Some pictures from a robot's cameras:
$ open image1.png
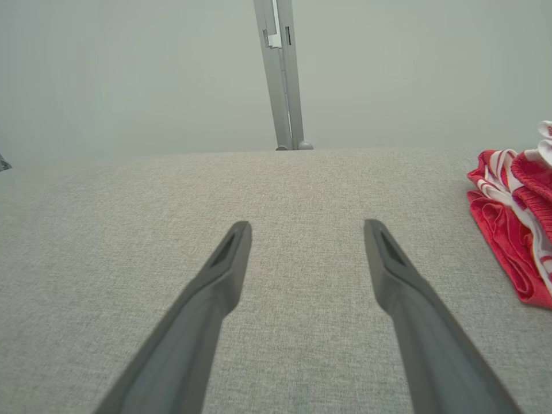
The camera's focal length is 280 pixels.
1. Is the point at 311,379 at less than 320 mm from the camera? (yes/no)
yes
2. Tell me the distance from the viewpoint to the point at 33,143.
About 860 mm from the camera.
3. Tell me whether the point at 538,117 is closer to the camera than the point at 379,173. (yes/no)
no
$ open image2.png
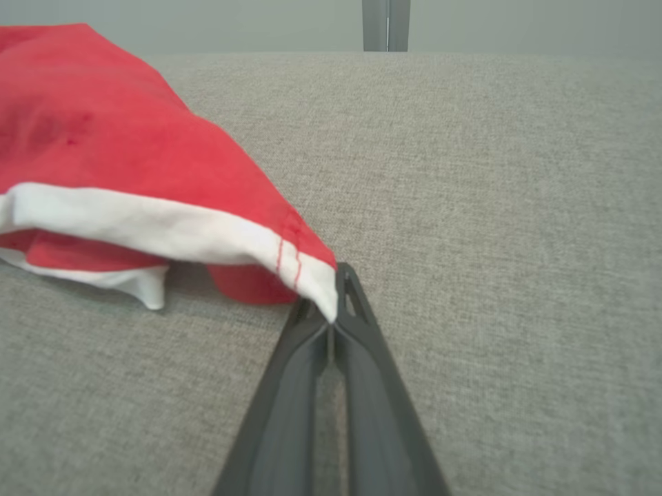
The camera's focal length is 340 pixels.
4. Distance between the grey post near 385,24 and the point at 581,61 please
Roughly 371 mm in a straight line.
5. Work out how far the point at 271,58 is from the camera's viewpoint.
Close to 250 mm.
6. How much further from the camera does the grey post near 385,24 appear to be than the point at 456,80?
The grey post near 385,24 sits 300 mm further back.
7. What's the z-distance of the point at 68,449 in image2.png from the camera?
I'd estimate 84 mm.
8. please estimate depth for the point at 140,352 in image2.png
It's roughly 99 mm from the lens.
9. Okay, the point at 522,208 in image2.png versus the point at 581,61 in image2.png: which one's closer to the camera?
the point at 522,208 in image2.png
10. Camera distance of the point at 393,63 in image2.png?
Roughly 218 mm.
